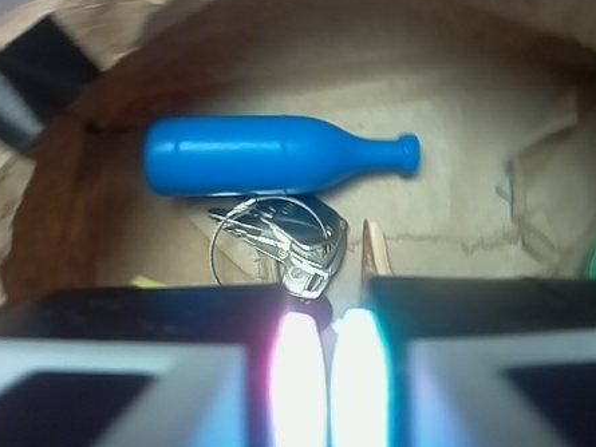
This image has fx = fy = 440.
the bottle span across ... 3.1 cm
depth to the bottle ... 17.3 cm
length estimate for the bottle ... 11.3 cm
